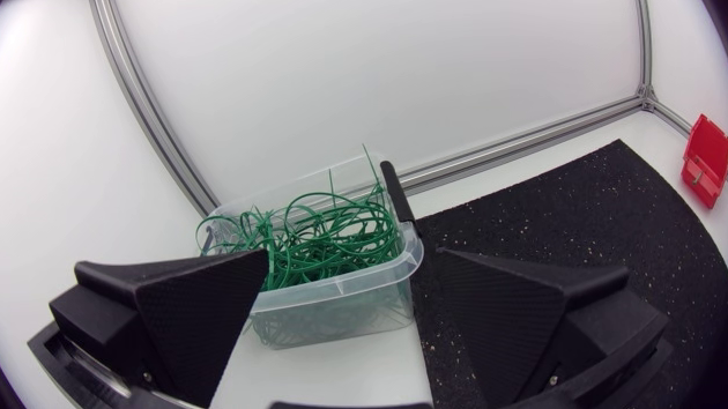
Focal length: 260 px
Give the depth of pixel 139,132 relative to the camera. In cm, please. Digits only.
34.9
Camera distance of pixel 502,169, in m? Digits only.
0.490
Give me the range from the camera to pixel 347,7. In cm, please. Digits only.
33.3
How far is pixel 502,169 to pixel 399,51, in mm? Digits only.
312
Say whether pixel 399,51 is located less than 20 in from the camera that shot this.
yes
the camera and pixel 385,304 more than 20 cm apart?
yes
